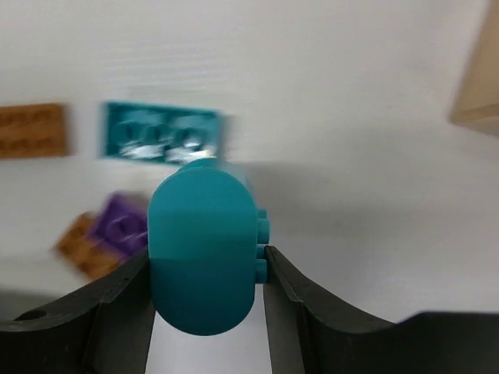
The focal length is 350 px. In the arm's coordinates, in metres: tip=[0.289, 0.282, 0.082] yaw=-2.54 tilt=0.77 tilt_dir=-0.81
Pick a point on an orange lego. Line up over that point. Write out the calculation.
Orange lego: at (31, 130)
Spot straight below the gripper: (210, 254)
Offset right in the picture ≈ -0.126 m
Offset up in the picture ≈ 0.061 m
Picture right, in the arm's axes = (cos(yaw), sin(yaw)) = (cos(-2.54), sin(-2.54)) = (-0.824, -0.566)
Picture up, in the arm's axes = (-sin(yaw), cos(yaw)) = (0.566, -0.824)
Move = offset right · picture right + offset up · picture up = -0.126 · (-0.824, -0.566) + 0.061 · (0.566, -0.824) = (0.138, 0.021) m
New position = tip + move = (0.289, 0.282) + (0.138, 0.021) = (0.427, 0.303) m
Length of the move = √(0.138² + 0.021²) = 0.140 m
Lined up to begin with (within 0.02 m)? 0.140 ≥ 0.02, so no
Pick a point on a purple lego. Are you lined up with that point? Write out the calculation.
Purple lego: at (121, 225)
Spot straight below the gripper: (210, 254)
Offset right in the picture ≈ -0.063 m
Offset up in the picture ≈ 0.003 m
Picture right, in the arm's axes = (cos(yaw), sin(yaw)) = (cos(-2.54), sin(-2.54)) = (-0.824, -0.566)
Picture up, in the arm's axes = (-sin(yaw), cos(yaw)) = (0.566, -0.824)
Move = offset right · picture right + offset up · picture up = -0.063 · (-0.824, -0.566) + 0.003 · (0.566, -0.824) = (0.054, 0.033) m
New position = tip + move = (0.289, 0.282) + (0.054, 0.033) = (0.343, 0.315) m
Length of the move = √(0.054² + 0.033²) = 0.063 m
Lined up (within 0.02 m)? 0.063 ≥ 0.02, so no
